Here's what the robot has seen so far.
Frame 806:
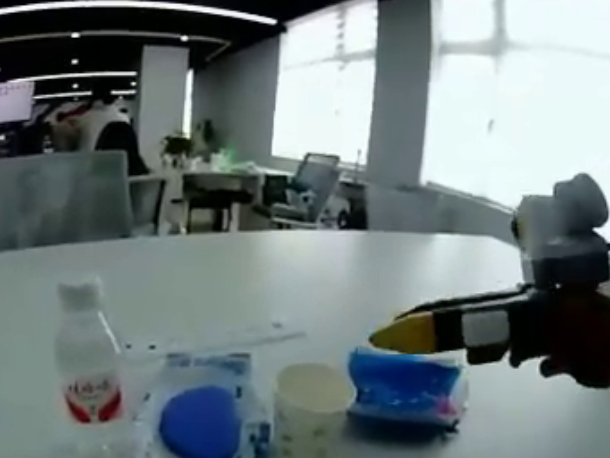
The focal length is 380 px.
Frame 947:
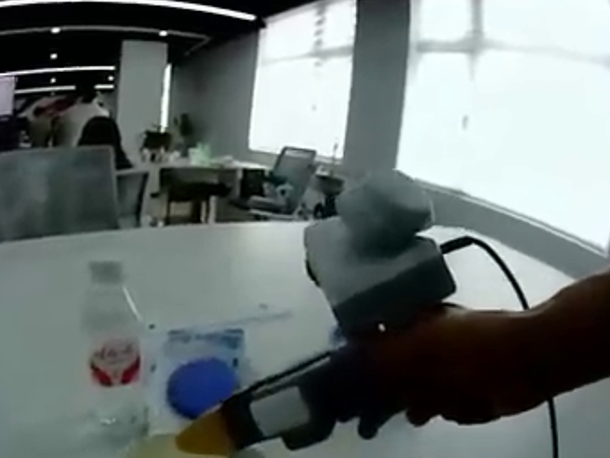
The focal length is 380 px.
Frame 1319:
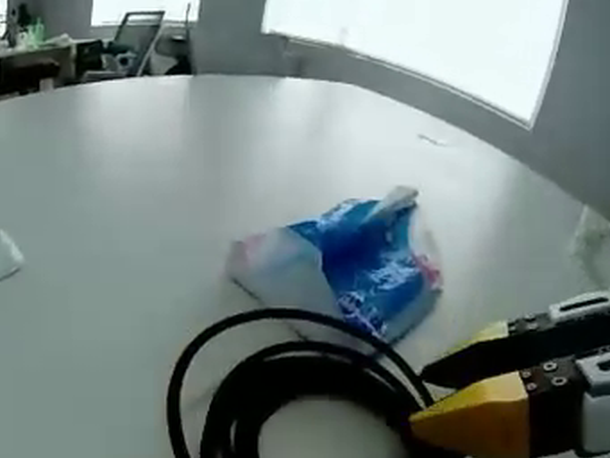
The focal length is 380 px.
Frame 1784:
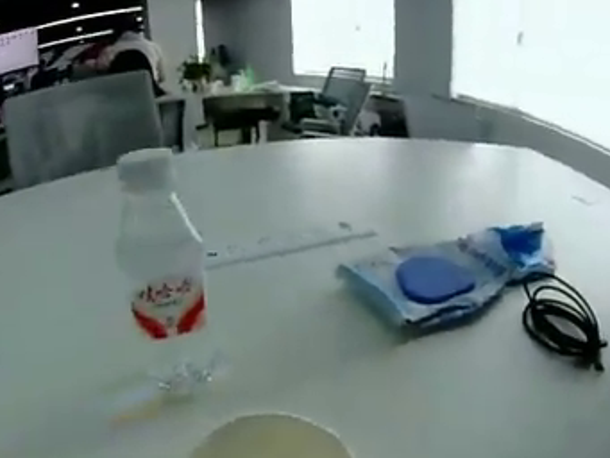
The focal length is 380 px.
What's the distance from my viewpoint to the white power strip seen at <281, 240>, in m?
0.48 metres.

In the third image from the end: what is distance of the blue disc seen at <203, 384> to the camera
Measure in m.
0.38 metres.

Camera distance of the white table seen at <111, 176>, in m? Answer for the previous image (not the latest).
0.31 metres.

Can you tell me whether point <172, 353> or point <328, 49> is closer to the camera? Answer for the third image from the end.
Point <172, 353>.

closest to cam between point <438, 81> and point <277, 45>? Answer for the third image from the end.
Point <438, 81>.

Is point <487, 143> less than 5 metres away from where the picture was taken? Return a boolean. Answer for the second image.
True

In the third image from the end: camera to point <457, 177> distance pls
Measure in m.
2.49 metres.

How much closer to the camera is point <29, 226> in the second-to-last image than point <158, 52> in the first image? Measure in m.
4.70 metres.

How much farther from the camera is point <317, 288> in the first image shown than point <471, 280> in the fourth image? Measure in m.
0.31 metres.

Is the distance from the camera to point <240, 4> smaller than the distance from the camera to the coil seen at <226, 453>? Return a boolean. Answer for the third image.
False

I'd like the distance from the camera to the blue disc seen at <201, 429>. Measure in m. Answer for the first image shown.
0.31 metres.

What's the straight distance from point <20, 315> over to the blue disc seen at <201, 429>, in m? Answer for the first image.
0.43 metres.

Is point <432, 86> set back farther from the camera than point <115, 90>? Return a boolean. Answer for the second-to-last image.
True

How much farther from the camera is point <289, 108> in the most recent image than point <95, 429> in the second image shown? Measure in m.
2.78 metres.

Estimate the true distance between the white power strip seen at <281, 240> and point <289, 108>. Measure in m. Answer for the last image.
2.79 metres.

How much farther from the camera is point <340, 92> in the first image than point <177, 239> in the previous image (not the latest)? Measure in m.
3.35 metres.

